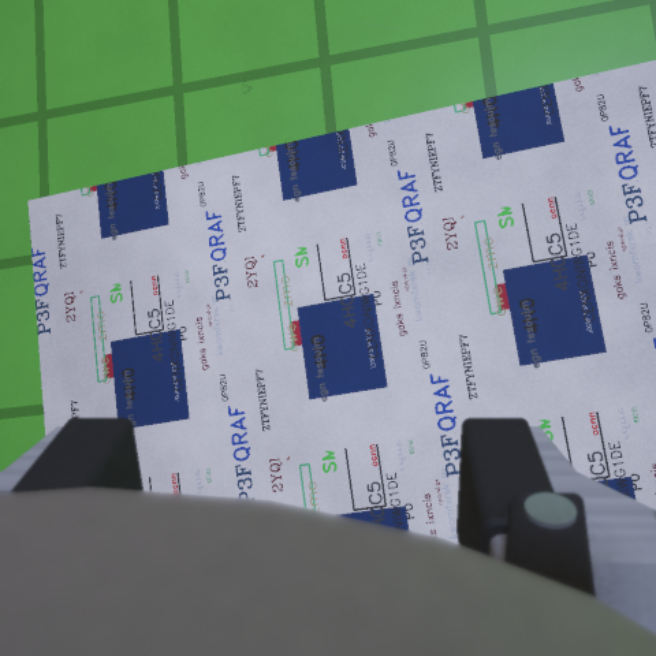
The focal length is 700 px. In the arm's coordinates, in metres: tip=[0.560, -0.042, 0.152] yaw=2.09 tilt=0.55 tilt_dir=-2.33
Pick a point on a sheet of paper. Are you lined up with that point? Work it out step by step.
Sheet of paper: pixel (462, 297)
Going straight down, the gripper lands at: (431, 438)
Error right in the picture: about 0.012 m
Error up in the picture: about 0.047 m
Picture right, in the arm's axes = (cos(yaw), sin(yaw)) = (cos(2.09), sin(2.09)) = (-0.496, 0.868)
Picture up, in the arm's axes = (-sin(yaw), cos(yaw)) = (-0.868, -0.496)
Move = error right * picture right + error up * picture up = 0.012 * (-0.496, 0.868) + 0.047 * (-0.868, -0.496) = (-0.047, -0.013) m
Goal = tip + move = (0.560, -0.042) + (-0.047, -0.013) = (0.513, -0.055) m
Distance to move = sqrt((-0.047)^2 + (-0.013)^2) = 0.049 m
Lined up (within 0.02 m)? 0.049 >= 0.02, so no
